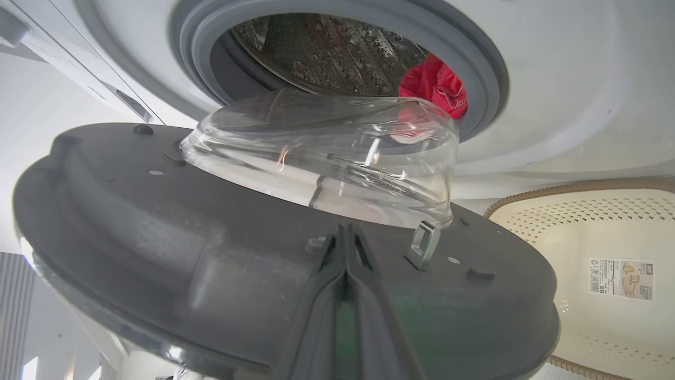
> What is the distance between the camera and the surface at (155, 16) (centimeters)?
20.8 cm
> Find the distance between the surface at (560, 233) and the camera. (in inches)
15.9 in
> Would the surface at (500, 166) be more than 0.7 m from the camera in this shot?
nope
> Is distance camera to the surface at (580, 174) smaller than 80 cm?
yep
